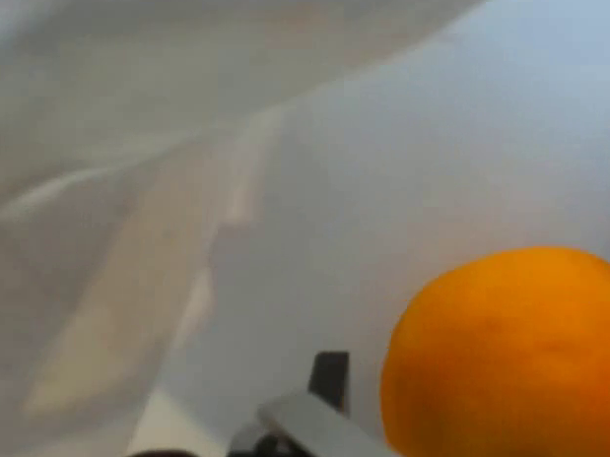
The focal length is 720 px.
From where the picture was taken, the point at (x=209, y=45) is about 19.7 cm away.
Seen from the camera, the point at (x=486, y=237) lies at a depth of 20.2 cm.
The point at (x=290, y=332) has a depth from the camera of 22.1 cm.
The point at (x=366, y=362) sits 21.9 cm from the camera.
